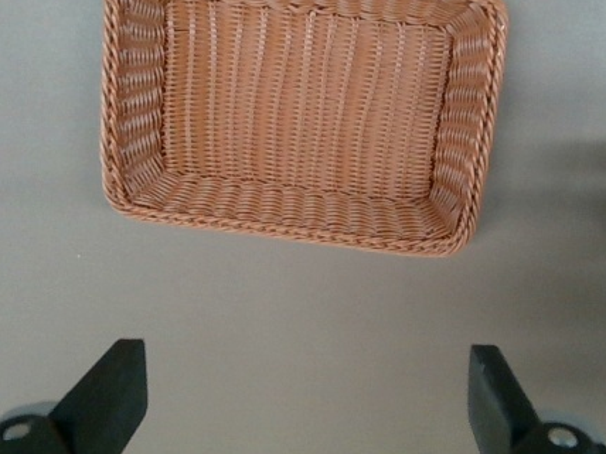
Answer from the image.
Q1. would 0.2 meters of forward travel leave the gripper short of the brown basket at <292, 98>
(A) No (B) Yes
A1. (B)

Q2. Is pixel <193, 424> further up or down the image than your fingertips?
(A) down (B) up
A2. (A)

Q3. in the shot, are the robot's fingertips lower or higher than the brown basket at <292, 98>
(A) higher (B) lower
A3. (B)

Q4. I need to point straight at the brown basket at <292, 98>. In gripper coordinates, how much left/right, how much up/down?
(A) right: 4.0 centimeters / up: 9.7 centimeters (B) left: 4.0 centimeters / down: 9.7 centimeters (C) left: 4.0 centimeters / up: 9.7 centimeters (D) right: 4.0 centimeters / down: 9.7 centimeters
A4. (C)

